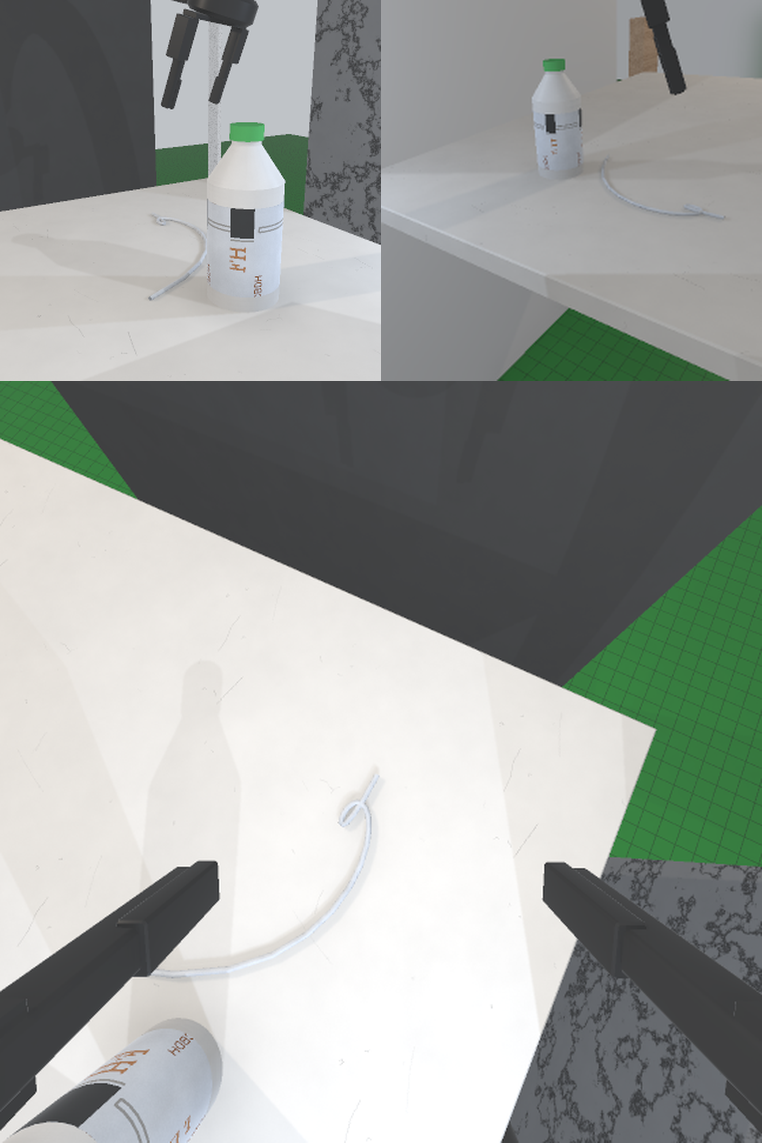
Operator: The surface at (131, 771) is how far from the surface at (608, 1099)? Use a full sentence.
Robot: Taking depth into account, the surface at (608, 1099) and the surface at (131, 771) are 0.740 m apart.
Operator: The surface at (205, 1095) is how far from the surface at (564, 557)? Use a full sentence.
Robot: Taking depth into account, the surface at (564, 557) and the surface at (205, 1095) are 0.642 m apart.
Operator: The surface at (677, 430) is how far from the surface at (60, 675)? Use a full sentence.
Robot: Taking depth into account, the surface at (60, 675) and the surface at (677, 430) are 0.589 m apart.
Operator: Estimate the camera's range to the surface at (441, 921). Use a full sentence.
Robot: By my estimate, the surface at (441, 921) is 0.265 m from the camera.
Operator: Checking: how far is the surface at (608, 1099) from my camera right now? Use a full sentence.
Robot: The range from the camera to the surface at (608, 1099) is 0.501 m.
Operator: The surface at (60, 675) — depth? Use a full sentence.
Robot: Relative to the camera, the surface at (60, 675) sits at a depth of 0.319 m.
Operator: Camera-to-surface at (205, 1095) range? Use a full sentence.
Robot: Looking through the camera, the surface at (205, 1095) is about 0.224 m away.
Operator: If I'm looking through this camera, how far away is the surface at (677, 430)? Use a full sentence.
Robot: The camera is separated from the surface at (677, 430) by 0.310 m.
